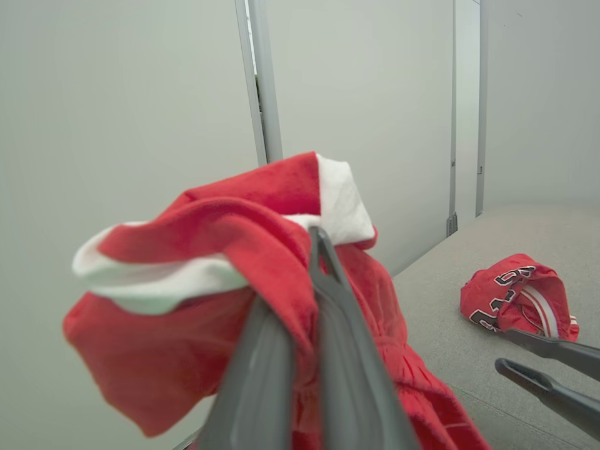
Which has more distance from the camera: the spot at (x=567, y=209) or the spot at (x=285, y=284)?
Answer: the spot at (x=567, y=209)
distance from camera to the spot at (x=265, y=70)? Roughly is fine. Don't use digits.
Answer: sixty-nine centimetres
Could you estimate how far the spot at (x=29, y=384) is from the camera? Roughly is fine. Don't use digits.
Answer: forty-nine centimetres
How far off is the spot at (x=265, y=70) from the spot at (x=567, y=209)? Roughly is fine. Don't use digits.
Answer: one hundred eight centimetres
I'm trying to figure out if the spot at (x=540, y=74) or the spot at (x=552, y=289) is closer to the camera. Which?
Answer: the spot at (x=552, y=289)
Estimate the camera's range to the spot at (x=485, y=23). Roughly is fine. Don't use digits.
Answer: one hundred eleven centimetres
